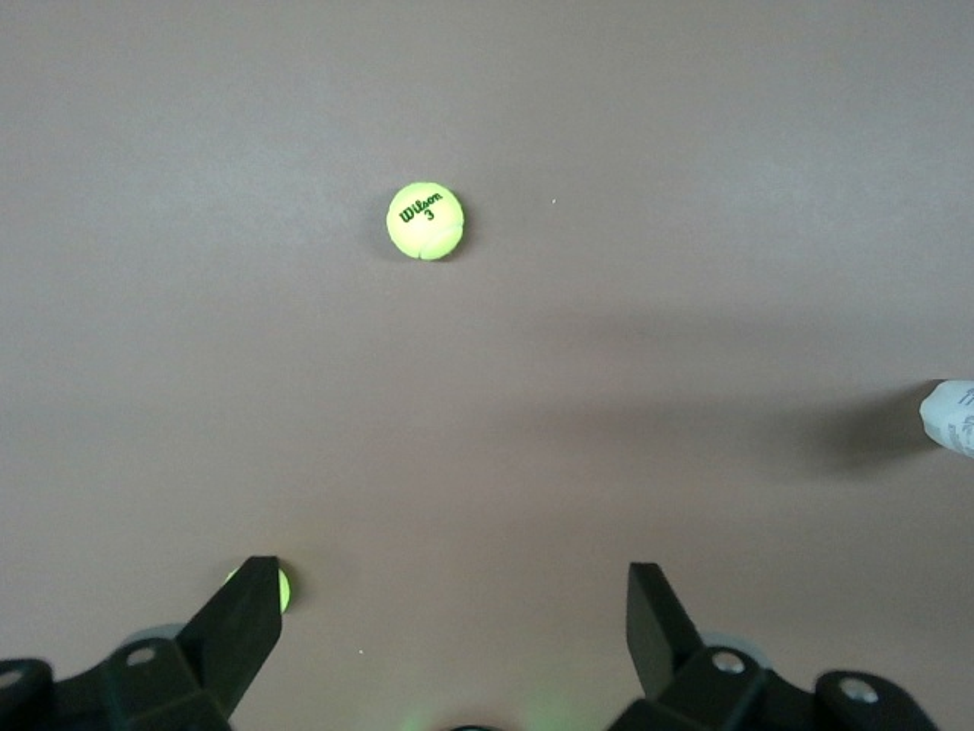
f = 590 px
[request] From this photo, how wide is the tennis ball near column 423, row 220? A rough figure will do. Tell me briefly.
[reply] The true width of the tennis ball near column 423, row 220 is 7cm.
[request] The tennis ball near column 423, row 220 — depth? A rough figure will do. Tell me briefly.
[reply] The estimated depth of the tennis ball near column 423, row 220 from the camera is 51cm.
